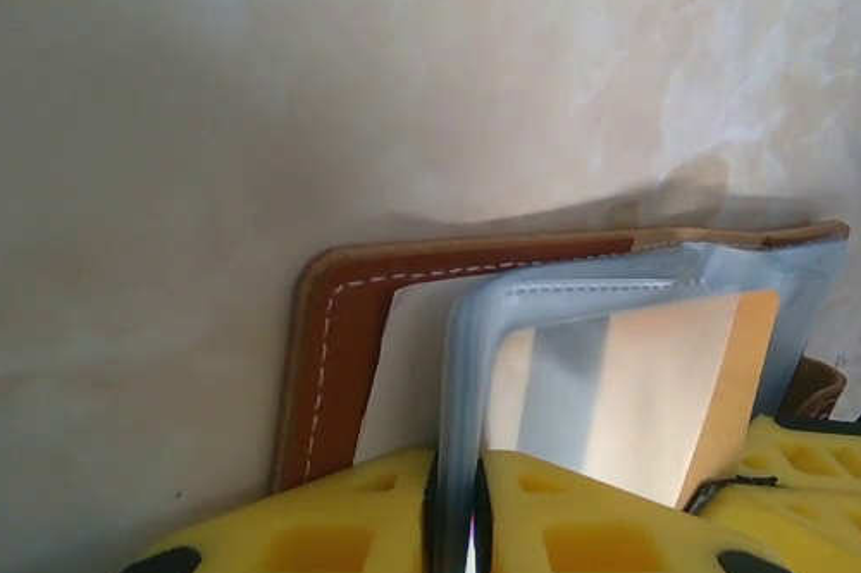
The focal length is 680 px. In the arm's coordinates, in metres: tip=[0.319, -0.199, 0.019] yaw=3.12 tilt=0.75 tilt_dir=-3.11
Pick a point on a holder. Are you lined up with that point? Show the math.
Holder: pixel (334, 348)
Going straight down, the gripper lands at: (428, 457)
Gap right in the picture ≈ -0.016 m
Gap up in the picture ≈ 0.027 m
Picture right, in the arm's axes = (cos(yaw), sin(yaw)) = (cos(3.12), sin(3.12)) = (-1.000, 0.022)
Picture up, in the arm's axes = (-sin(yaw), cos(yaw)) = (-0.022, -1.000)
Move = gap right * picture right + gap up * picture up = -0.016 * (-1.000, 0.022) + 0.027 * (-0.022, -1.000) = (0.015, -0.027) m
Goal = tip + move = (0.319, -0.199) + (0.015, -0.027) = (0.334, -0.226) m
Length of the move = sqrt(0.015^2 + (-0.027)^2) = 0.031 m
Lined up (within 0.02 m)? 0.031 >= 0.02, so no
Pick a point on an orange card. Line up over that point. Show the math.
Orange card: pixel (670, 382)
Going straight down, the gripper lands at: (428, 457)
Gap right in the picture ≈ 0.033 m
Gap up in the picture ≈ 0.007 m
Picture right, in the arm's axes = (cos(yaw), sin(yaw)) = (cos(3.12), sin(3.12)) = (-1.000, 0.022)
Picture up, in the arm's axes = (-sin(yaw), cos(yaw)) = (-0.022, -1.000)
Move = gap right * picture right + gap up * picture up = 0.033 * (-1.000, 0.022) + 0.007 * (-0.022, -1.000) = (-0.033, -0.006) m
Goal = tip + move = (0.319, -0.199) + (-0.033, -0.006) = (0.286, -0.205) m
Length of the move = sqrt((-0.033)^2 + (-0.006)^2) = 0.034 m
Lined up already (within 0.02 m)? 0.034 >= 0.02, so no
